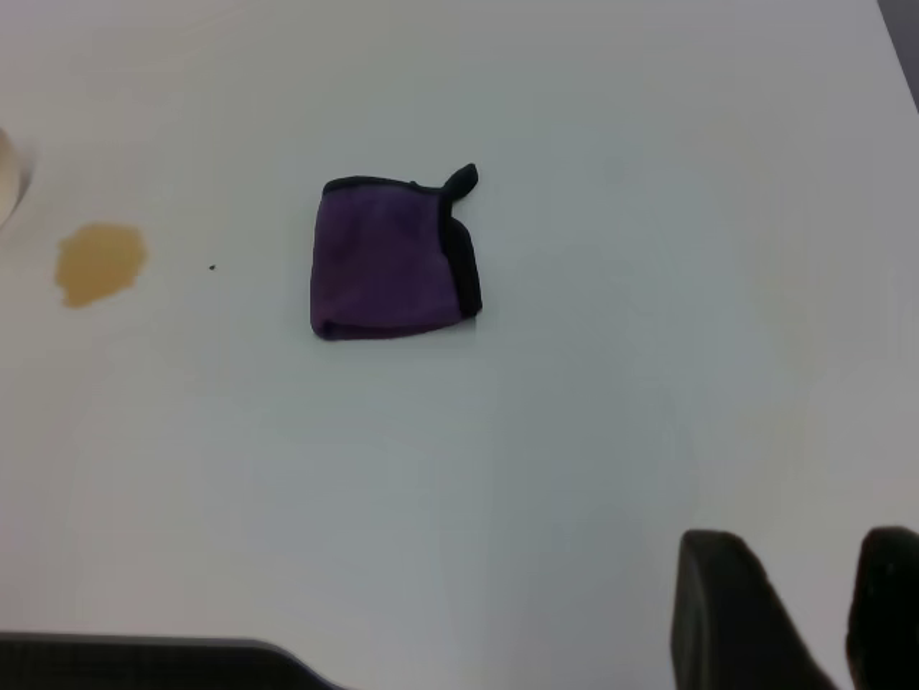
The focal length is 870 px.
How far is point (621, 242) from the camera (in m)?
0.61
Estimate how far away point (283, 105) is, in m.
0.68
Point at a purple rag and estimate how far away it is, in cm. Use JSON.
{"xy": [385, 259], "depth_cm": 57.6}
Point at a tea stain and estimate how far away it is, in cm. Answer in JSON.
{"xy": [99, 263], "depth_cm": 59.4}
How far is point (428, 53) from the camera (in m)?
0.71
